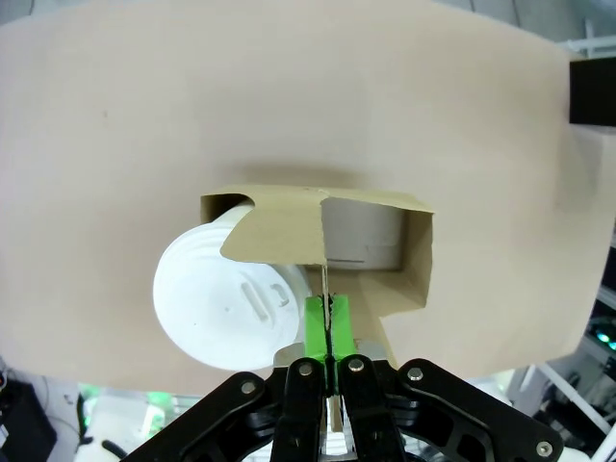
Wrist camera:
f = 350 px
camera depth of the spot at pixel [377, 161] - 0.436 m
distance camera to the spot at pixel [28, 264] - 0.422 m
the spot at pixel [73, 30] camera range - 0.342 m
the spot at pixel [466, 54] depth - 0.405 m
